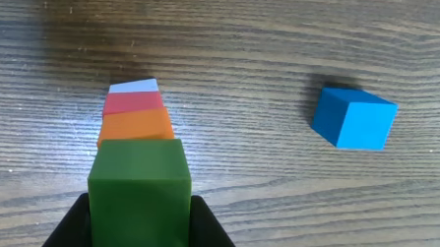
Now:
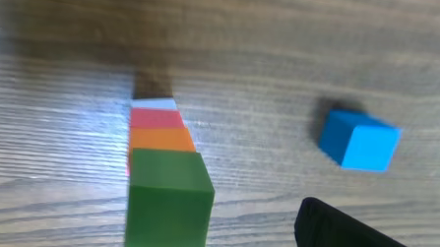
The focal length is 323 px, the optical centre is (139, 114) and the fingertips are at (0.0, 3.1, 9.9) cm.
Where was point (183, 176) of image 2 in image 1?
[156, 165]
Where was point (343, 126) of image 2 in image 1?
[337, 103]
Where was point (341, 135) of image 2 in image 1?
[335, 113]
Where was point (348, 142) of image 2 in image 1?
[343, 121]
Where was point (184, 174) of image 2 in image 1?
[158, 163]
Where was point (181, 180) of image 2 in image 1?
[154, 170]
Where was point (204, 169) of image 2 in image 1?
[182, 156]
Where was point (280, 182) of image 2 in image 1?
[272, 166]
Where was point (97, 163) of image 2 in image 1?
[78, 153]
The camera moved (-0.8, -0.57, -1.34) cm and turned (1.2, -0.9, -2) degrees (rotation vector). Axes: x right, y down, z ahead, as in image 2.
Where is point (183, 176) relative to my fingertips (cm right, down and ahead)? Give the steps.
Same point in image 1: (156, 165)
Lens distortion: small
With the camera's turn undone = (156, 165) rotated by (-1.2, 0.9, 2) degrees = (159, 173)
Parallax in x = 159 − 183 = -24 px
Pixels from centre = 159 − 139 = 20 px
Depth = (focal length × move right − pixels from centre × move ahead) / parallax = (323 × (-0.8) − 20 × (-1.34)) / (-24) = (-258.4 − (-26.8)) / (-24) = -231.6 / (-24) = 9.7 cm
Right of the camera = (x − centre x) × depth / focal length = (183 − 139) × 9.7 / 323 = 1.3 cm
Down from the camera = (y − centre y) × depth / focal length = (176 − 114) × 9.7 / 323 = 1.9 cm
Offset = (right, down, depth) − fingertips = (1.3, 1.9, 9.7) − (0.0, 3.1, 9.9) = (1.3, -1.2, -0.2) cm
If I closed now, would that point be between the fingertips? maybe
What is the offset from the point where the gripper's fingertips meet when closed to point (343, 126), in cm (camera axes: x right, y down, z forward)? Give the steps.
Same point in image 1: (337, 103)
Lens distortion: small
With the camera's turn undone = (337, 103) rotated by (-1.2, 0.9, 2) degrees = (344, 117)
Parallax in y = 117 − 126 = -9 px, too small to triangulate
Estimated depth ≈ 18.3 cm
Right of the camera = (x − centre x) × depth / focal length = (343 − 139) × 18.3 / 323 = 11.6 cm
Down from the camera = (y − centre y) × depth / focal length = (126 − 114) × 18.3 / 323 = 0.7 cm
Offset = (right, down, depth) − fingertips = (11.6, 0.7, 18.3) − (0.0, 3.1, 9.9) = (11.6, -2.4, 8.4) cm
If I closed now, would that point be between the fingertips? no
